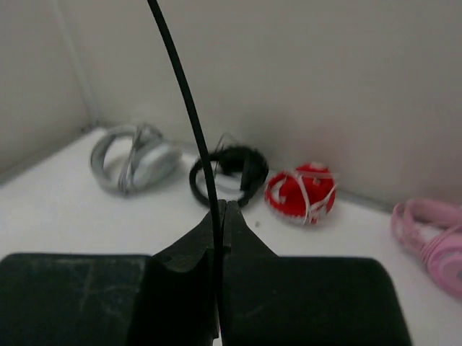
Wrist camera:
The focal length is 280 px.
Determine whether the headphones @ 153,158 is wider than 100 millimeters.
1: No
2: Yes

2: Yes

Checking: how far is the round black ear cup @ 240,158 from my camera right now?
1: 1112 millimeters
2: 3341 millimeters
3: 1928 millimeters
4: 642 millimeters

4: 642 millimeters

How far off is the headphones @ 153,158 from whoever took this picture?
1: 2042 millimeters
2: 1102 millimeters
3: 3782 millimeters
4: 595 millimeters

4: 595 millimeters

